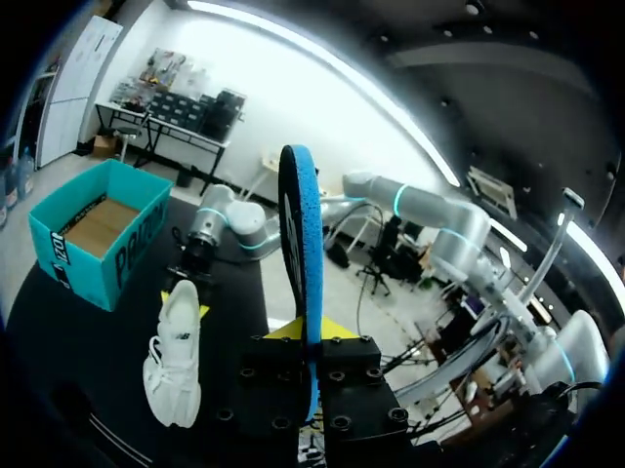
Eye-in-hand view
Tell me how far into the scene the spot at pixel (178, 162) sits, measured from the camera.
246.9cm or so.
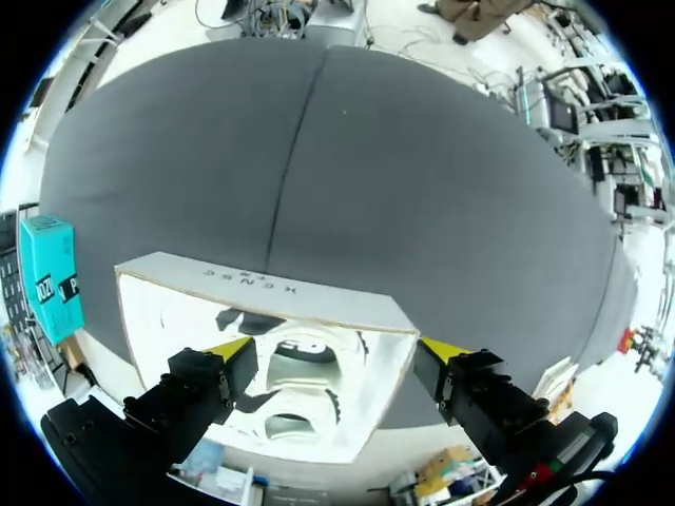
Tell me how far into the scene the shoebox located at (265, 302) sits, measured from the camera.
21.8cm or so.
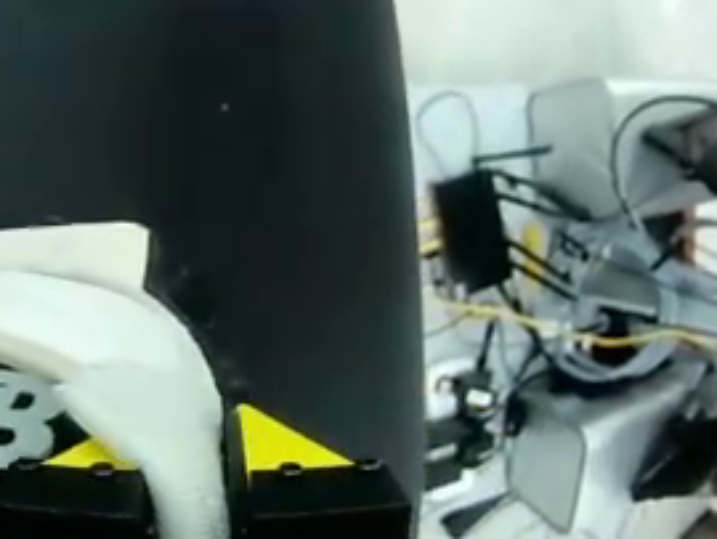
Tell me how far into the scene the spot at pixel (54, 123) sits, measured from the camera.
15.3cm or so.
